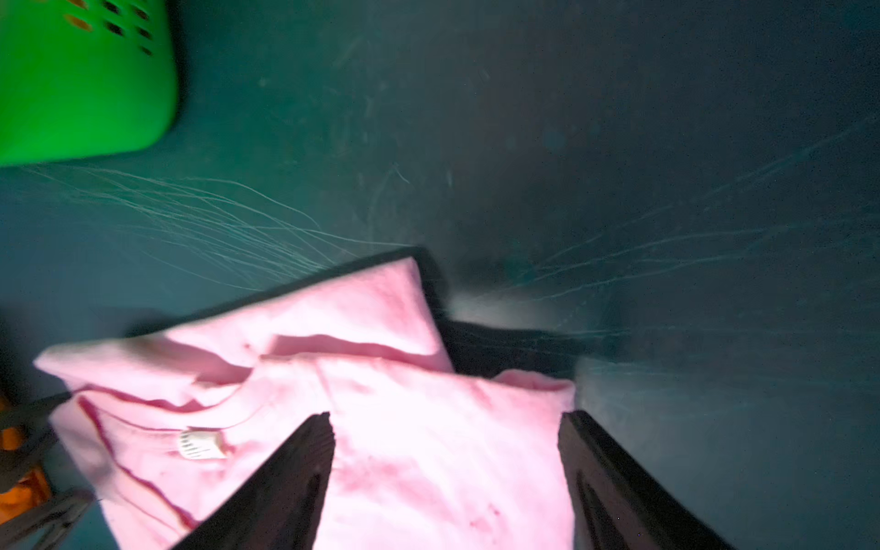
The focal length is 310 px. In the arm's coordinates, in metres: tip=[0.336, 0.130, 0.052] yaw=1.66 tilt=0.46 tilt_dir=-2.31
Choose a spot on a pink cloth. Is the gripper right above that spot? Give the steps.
Pink cloth: at (447, 474)
Where the gripper would land: (472, 401)
Gap right in the image ~ -0.010 m
Gap up in the image ~ -0.034 m
Image right, in the arm's axes = (cos(yaw), sin(yaw)) = (cos(1.66), sin(1.66)) = (-0.089, 0.996)
Image up, in the arm's axes = (-sin(yaw), cos(yaw)) = (-0.996, -0.089)
Move = gap right * image right + gap up * image up = -0.010 * (-0.089, 0.996) + (-0.034) * (-0.996, -0.089) = (0.035, -0.007) m
New position = tip + move = (0.336, 0.130) + (0.035, -0.007) = (0.371, 0.123) m
Length of the move = sqrt(0.035**2 + (-0.007)**2) = 0.036 m
Lined up (within 0.02 m)? 0.036 >= 0.02, so no
